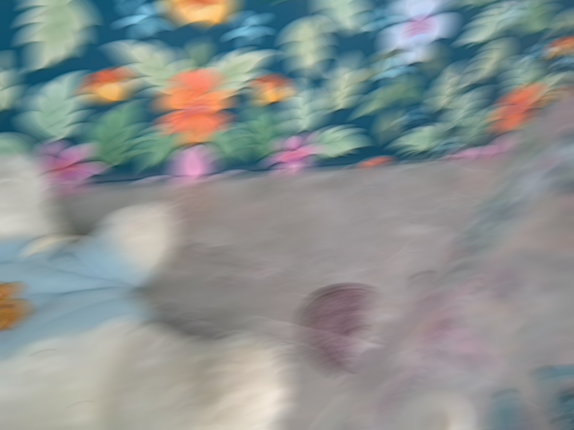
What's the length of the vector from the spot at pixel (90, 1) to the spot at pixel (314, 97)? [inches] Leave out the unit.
9.2
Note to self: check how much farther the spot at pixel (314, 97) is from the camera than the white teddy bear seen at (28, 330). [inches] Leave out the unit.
10.1
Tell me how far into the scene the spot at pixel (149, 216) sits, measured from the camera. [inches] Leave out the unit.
13.5
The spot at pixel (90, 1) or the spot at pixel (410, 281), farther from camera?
spot at pixel (410, 281)
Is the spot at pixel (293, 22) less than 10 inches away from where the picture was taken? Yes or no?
No.
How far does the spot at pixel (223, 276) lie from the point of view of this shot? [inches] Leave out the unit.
18.6
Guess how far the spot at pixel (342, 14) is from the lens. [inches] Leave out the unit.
19.8
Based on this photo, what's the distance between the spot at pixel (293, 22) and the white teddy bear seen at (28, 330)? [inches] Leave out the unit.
13.7
